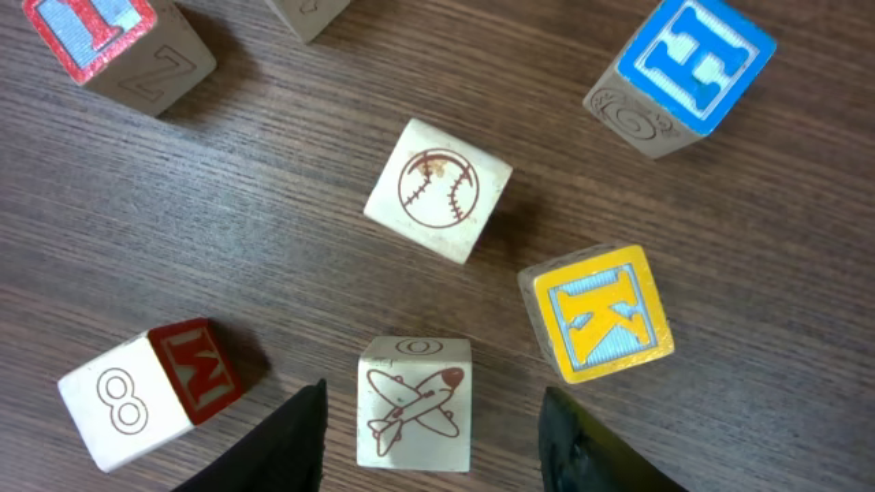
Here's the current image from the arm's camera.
A straight line from the red aeroplane at x=413, y=401 to the baseball cube at x=438, y=189 would be 2.2 inches long.
From the image, the width of the baseball cube is estimated at 1.2 inches.
The baseball cube appears at a camera distance of 4.5 inches.
